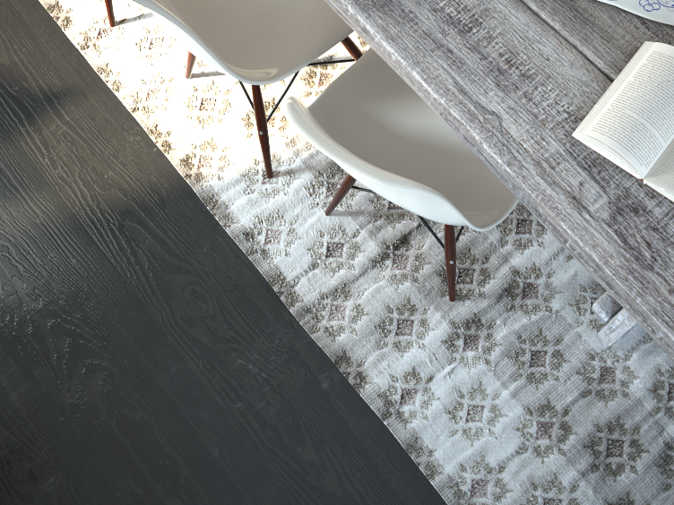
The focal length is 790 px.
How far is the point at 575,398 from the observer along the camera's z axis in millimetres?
1838

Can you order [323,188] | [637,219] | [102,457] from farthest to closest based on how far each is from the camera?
[323,188] → [102,457] → [637,219]

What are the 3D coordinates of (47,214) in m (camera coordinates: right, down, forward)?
(-0.76, -0.10, 2.12)

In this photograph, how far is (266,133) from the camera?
6.42 feet

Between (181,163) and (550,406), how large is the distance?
1.12 meters

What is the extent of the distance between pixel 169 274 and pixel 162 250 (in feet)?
0.23

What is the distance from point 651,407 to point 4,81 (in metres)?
1.91

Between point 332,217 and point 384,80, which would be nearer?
point 384,80

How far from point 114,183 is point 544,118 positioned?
4.23 feet

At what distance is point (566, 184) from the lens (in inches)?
46.6

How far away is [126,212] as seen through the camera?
2.10 metres

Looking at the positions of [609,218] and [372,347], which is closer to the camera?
[609,218]

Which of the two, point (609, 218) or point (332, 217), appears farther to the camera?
point (332, 217)

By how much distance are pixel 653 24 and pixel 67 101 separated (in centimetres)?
158

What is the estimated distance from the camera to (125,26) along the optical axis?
2.27 m

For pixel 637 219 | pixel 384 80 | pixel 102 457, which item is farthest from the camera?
pixel 102 457

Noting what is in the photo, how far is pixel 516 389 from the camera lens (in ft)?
6.11

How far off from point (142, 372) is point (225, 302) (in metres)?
0.26

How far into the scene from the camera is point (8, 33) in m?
2.31

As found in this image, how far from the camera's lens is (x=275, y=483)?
1857 mm

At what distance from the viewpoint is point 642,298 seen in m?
1.12

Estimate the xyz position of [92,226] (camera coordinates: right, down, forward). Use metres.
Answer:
(-0.63, -0.07, 2.10)

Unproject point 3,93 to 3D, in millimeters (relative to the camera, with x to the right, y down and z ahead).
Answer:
(-925, -442, 2248)
